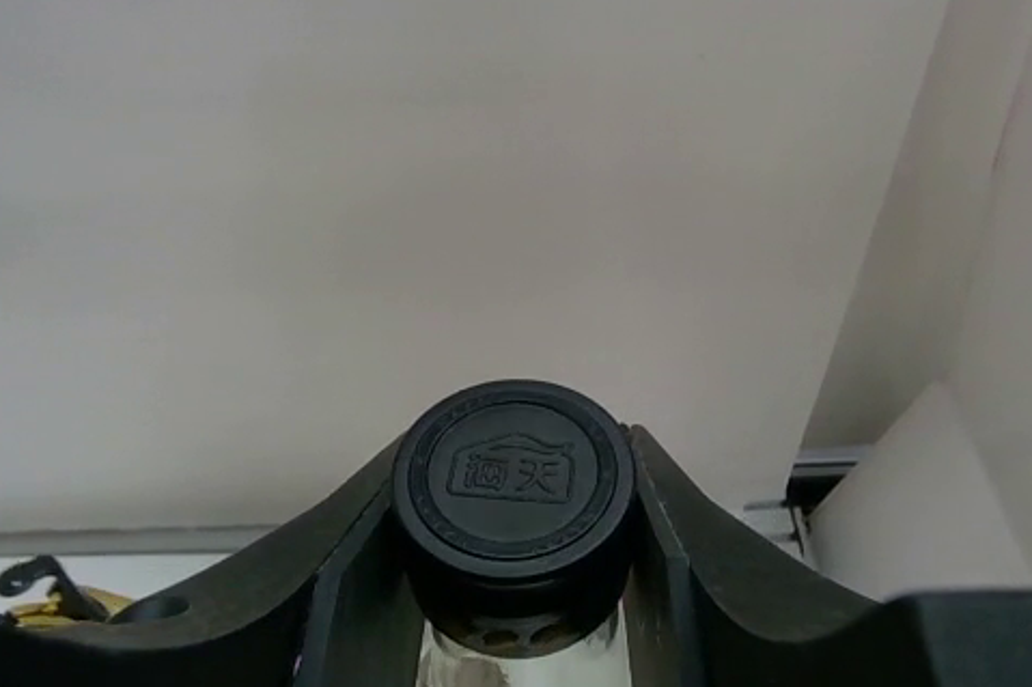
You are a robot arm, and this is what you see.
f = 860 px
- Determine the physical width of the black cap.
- 1.1 inches.
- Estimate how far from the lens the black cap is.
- 4.2 inches.
